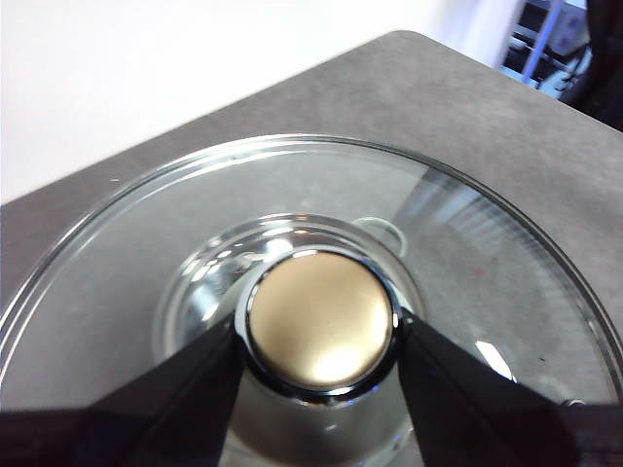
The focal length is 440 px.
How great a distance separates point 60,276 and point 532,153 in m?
0.780

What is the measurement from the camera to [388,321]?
108 mm

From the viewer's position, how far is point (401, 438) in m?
0.132

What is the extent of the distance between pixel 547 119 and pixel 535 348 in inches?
19.84

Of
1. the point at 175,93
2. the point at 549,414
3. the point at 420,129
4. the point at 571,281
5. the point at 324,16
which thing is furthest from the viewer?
the point at 324,16

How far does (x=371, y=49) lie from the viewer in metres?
1.004

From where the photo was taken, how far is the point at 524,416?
0.066 metres

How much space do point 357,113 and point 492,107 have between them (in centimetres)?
26.5

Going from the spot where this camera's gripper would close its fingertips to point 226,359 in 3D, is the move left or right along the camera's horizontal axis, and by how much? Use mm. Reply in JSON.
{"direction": "left", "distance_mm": 22}

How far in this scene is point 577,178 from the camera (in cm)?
73.5

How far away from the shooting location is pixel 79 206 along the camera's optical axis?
25.37 inches

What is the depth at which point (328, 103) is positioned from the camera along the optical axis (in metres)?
0.853

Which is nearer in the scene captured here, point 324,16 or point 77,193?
point 77,193

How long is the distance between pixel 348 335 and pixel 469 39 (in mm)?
1501

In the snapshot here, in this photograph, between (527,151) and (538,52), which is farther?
(538,52)

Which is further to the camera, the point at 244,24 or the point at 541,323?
the point at 244,24

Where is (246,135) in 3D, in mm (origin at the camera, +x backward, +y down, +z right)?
(-772, -172, -126)

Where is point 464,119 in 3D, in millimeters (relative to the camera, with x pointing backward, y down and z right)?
(-836, -217, 275)

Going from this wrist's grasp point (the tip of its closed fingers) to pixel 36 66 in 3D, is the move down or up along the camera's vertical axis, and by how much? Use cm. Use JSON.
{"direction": "up", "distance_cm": 24.0}

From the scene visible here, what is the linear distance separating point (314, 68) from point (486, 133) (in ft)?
1.245

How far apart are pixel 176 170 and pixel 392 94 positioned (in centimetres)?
74.9

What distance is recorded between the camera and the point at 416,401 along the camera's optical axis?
0.107m

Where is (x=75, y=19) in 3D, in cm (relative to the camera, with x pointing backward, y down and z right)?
(-56.1, -27.2, -30.8)

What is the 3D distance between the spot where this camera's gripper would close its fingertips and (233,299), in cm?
2.7

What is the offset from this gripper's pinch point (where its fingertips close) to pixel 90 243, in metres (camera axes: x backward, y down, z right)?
(-0.056, -0.023, -0.097)

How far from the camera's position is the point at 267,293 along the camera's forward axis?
11.1 centimetres

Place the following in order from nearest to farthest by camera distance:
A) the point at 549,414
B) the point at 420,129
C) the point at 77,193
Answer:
the point at 549,414 < the point at 77,193 < the point at 420,129
